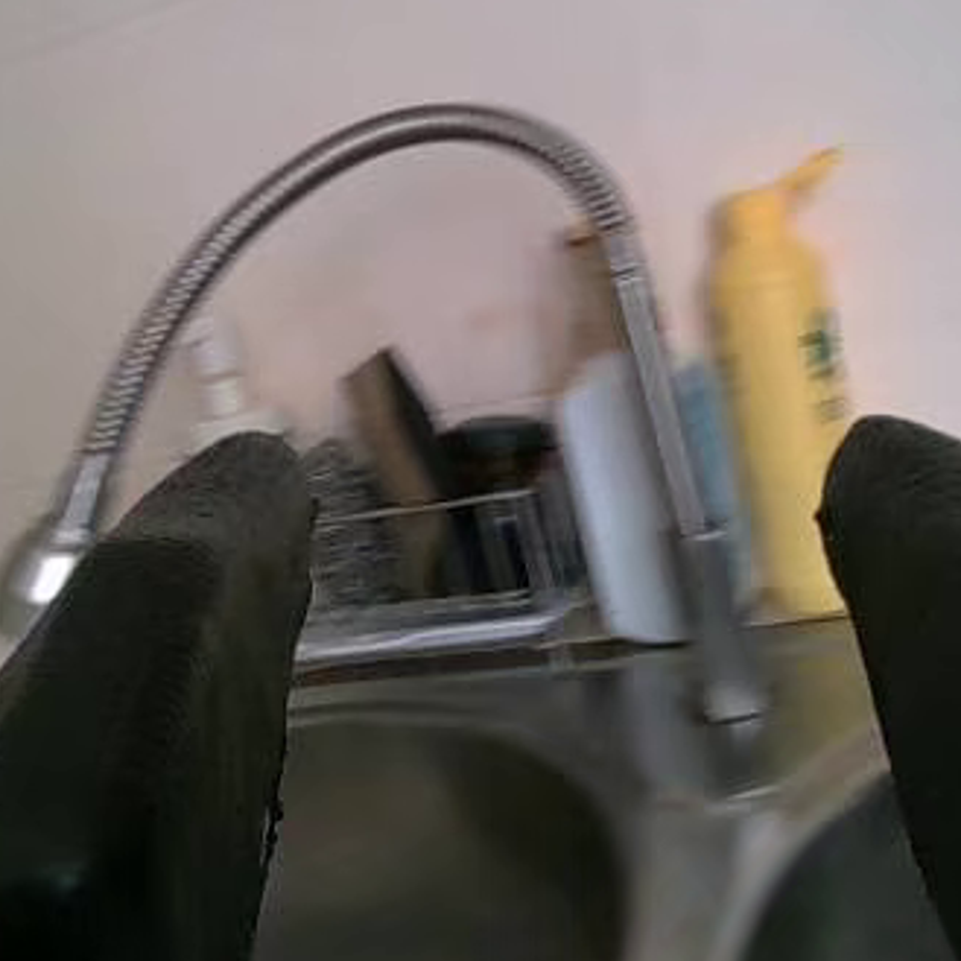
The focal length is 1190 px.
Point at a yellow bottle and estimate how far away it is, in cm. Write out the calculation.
Location: (778, 328)
Edge pixels: (772, 187), (792, 610)
Apparent span = √((792 - 772)² + (610 - 187)²) = 423 px
Actual span ≈ 17.9 cm
Depth = focal length × actual span / apparent span = 1190 × 17.9 / 423 = 50.4 cm
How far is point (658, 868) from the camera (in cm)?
39.2
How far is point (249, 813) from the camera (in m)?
0.074
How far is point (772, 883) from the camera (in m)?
0.364
